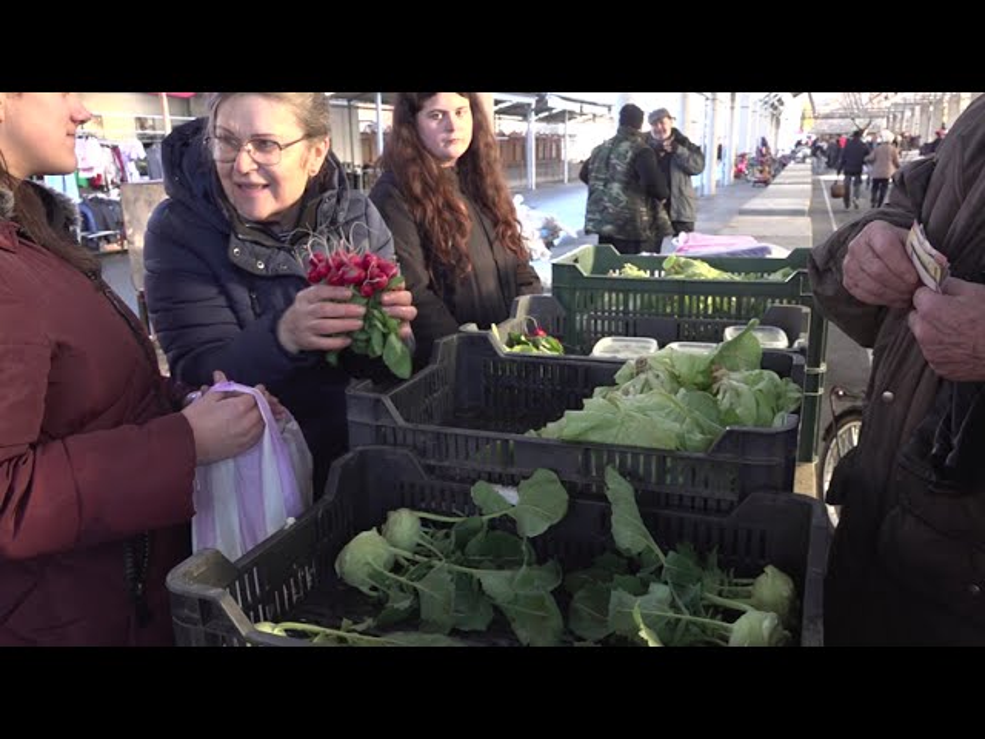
Which one is more distant from the lens: point (x=727, y=411) or the banknote near (x=925, y=257)?
A) the banknote near (x=925, y=257)
B) point (x=727, y=411)
B
Give me the depth of the eyeglasses near (x=251, y=147).
A) 308 cm
B) 72 cm
C) 149 cm
D) 35 cm
C
Find the real distance, not the image one, between the eyeglasses near (x=251, y=147) and the woman with eyeglasses near (x=262, y=256).
A) 4 cm
B) 8 cm
C) 2 cm
D) 14 cm
D
